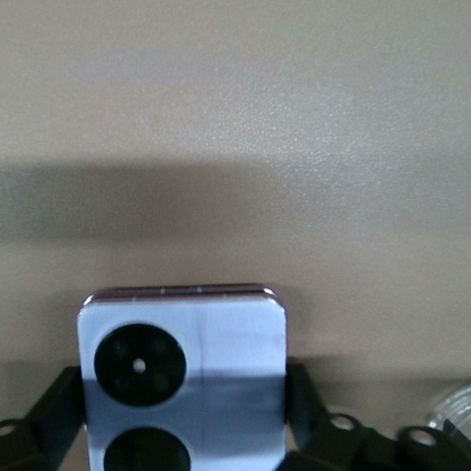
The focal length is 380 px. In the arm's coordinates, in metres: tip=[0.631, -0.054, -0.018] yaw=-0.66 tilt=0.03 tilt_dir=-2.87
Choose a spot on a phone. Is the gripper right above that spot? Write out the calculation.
Phone: at (183, 343)
Where the gripper would land: (185, 375)
Error right in the picture: about 0.002 m
Error up in the picture: about 0.028 m
Picture right, in the arm's axes = (cos(yaw), sin(yaw)) = (cos(-0.66), sin(-0.66)) = (0.790, -0.613)
Picture up, in the arm's axes = (-sin(yaw), cos(yaw)) = (0.613, 0.790)
Move = error right * picture right + error up * picture up = 0.002 * (0.790, -0.613) + 0.028 * (0.613, 0.790) = (0.019, 0.021) m
Target = tip + move = (0.631, -0.054) + (0.019, 0.021) = (0.650, -0.033) m
Distance to move = sqrt(0.019^2 + 0.021^2) = 0.028 m
Lined up (within 0.02 m)? 0.028 >= 0.02, so no
